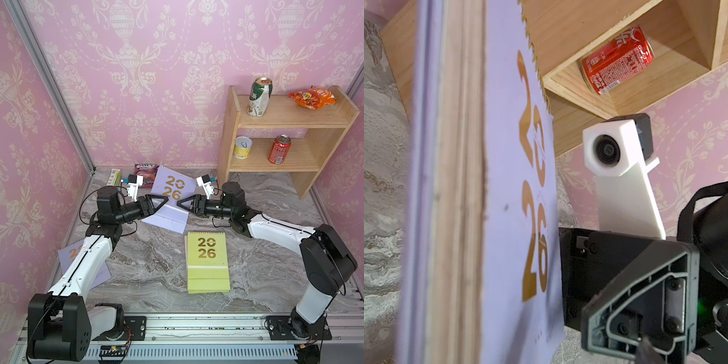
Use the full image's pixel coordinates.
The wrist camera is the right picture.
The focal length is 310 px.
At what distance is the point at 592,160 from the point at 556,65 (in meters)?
0.170

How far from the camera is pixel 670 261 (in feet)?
0.526

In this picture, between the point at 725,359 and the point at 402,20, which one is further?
the point at 402,20

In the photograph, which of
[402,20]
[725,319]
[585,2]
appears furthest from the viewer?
[402,20]

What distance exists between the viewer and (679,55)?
635 mm

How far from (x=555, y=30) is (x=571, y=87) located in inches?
4.23

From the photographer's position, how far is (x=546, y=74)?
35.3 cm

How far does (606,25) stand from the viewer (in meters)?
0.318

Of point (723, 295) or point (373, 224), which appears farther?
point (373, 224)

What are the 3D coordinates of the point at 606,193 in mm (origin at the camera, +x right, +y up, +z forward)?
(44, -8, 220)

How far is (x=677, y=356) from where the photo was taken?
16.0 cm

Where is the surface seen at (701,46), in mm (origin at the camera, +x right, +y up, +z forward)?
(309, 250, 593)

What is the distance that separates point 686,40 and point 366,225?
64.8cm

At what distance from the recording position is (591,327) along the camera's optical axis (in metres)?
0.133

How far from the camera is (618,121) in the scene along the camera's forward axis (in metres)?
0.200

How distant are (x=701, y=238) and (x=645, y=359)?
0.618ft

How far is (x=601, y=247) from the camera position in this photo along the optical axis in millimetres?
212
